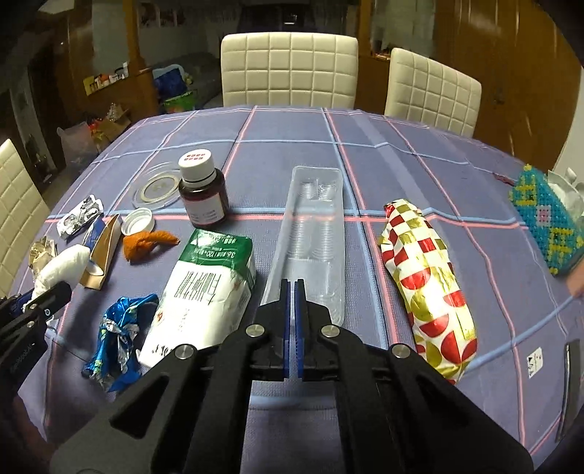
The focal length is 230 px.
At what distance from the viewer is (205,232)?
15.4 centimetres

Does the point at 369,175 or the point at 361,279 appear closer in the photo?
the point at 361,279

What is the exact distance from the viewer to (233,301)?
12.8 cm

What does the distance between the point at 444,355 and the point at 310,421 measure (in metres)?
0.097

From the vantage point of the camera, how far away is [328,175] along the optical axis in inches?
10.69

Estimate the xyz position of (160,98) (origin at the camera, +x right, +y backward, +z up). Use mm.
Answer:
(-1523, -1935, 1567)

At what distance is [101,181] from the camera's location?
0.273m

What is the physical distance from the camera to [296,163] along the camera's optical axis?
288 millimetres

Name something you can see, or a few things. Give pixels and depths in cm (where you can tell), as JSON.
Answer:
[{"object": "clear plastic tray", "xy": [310, 233]}, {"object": "foil wrapper", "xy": [117, 335], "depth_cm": 10.8}]

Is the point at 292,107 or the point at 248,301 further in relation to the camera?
the point at 292,107

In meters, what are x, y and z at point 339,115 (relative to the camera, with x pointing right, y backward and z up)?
(0.104, -0.435, 0.259)

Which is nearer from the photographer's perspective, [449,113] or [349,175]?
[349,175]

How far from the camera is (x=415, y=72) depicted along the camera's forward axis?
47.1 cm

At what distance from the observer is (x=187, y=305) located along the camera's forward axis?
11.5 centimetres

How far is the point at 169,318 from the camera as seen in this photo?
0.109 metres

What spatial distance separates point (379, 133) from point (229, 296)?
397mm

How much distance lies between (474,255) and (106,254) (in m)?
0.391

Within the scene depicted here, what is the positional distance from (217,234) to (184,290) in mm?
48
